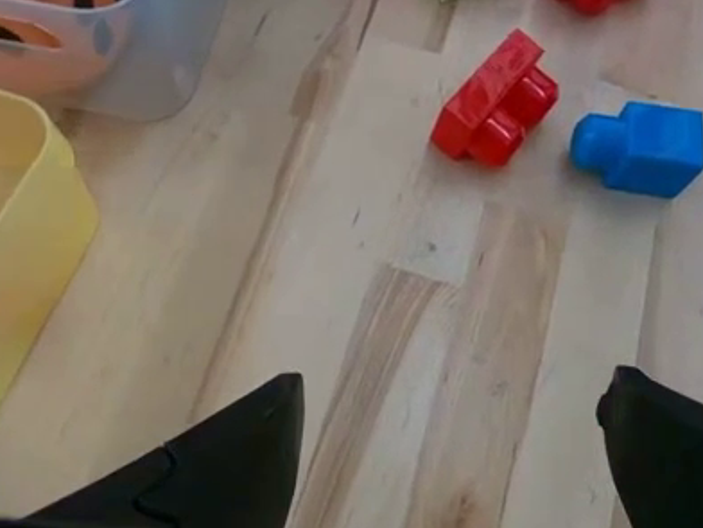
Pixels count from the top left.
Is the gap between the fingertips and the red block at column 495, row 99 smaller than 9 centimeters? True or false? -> False
